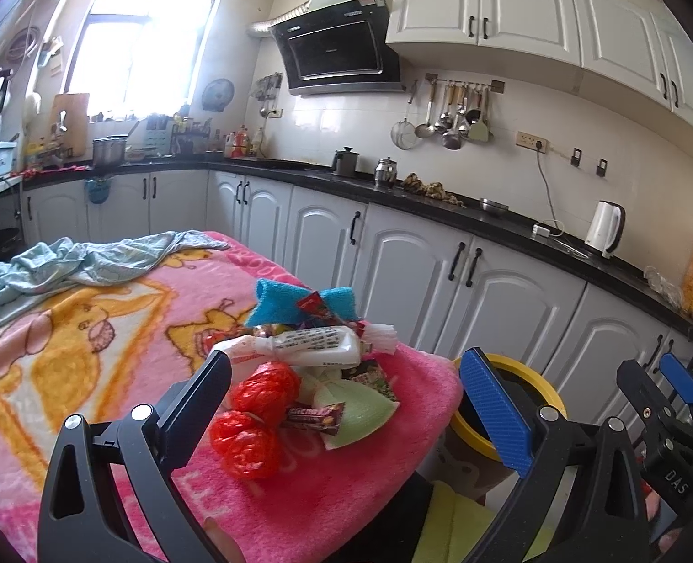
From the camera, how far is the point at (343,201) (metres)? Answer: 1.051 metres
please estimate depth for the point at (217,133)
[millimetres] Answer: 1950 millimetres
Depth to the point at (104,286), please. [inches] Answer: 15.5 inches
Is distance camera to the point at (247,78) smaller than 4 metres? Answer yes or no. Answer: Yes
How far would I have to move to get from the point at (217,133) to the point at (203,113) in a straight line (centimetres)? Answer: 23.5 centimetres
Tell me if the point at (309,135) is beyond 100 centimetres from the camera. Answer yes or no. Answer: Yes
